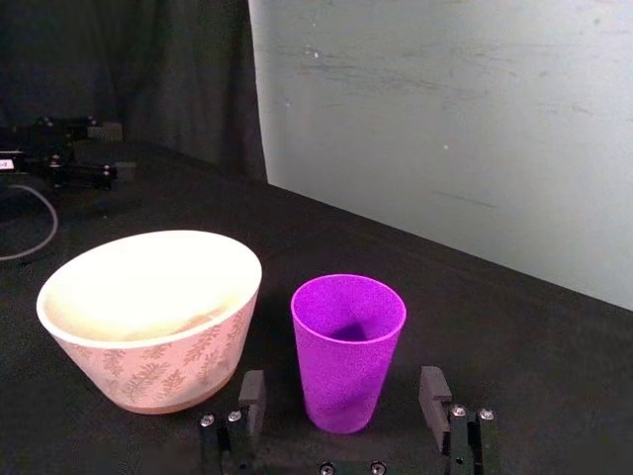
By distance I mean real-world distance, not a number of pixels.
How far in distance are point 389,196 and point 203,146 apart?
465 mm

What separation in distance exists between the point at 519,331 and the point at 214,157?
2.638 ft

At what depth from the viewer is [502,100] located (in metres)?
0.628

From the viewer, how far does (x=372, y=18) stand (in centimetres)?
72.3

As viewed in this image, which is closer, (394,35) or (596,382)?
(596,382)

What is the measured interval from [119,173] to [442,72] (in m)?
0.555

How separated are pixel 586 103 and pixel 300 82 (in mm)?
558

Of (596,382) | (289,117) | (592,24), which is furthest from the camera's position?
(289,117)

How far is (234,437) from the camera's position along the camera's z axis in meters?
0.127

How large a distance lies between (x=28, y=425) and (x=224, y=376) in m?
0.118

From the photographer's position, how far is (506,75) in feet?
2.011

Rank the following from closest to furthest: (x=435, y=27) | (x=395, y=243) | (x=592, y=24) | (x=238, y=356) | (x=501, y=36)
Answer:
1. (x=238, y=356)
2. (x=395, y=243)
3. (x=592, y=24)
4. (x=501, y=36)
5. (x=435, y=27)

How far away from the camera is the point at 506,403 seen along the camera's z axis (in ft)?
0.870

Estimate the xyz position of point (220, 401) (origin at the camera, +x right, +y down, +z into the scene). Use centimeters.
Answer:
(-6.3, 10.8, 25.7)

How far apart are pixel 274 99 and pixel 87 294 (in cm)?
78.8

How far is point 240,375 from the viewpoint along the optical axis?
27.6 cm

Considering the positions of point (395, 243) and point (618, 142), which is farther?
point (618, 142)

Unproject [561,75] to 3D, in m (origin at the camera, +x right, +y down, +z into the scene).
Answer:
(0.361, -0.239, 0.567)

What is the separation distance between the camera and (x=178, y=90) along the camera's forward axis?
2.896 ft

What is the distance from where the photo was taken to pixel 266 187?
60.8cm

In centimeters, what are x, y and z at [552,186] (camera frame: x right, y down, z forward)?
(38.2, -8.4, 62.5)

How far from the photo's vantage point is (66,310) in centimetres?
24.2

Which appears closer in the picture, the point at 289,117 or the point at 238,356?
the point at 238,356
